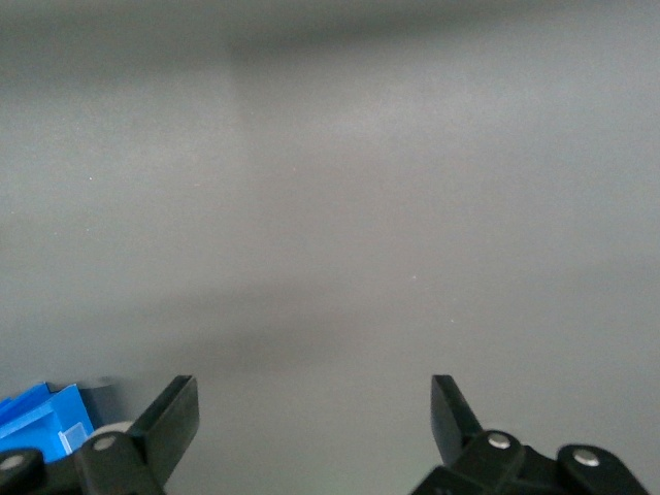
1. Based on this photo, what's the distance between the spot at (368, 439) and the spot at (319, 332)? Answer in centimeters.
approximately 18.6 centimeters
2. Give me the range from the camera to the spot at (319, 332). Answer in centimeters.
approximately 57.3 centimeters
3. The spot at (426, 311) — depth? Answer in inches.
approximately 22.5 inches
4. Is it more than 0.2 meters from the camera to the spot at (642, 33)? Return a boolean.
true
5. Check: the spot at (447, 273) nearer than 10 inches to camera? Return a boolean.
false
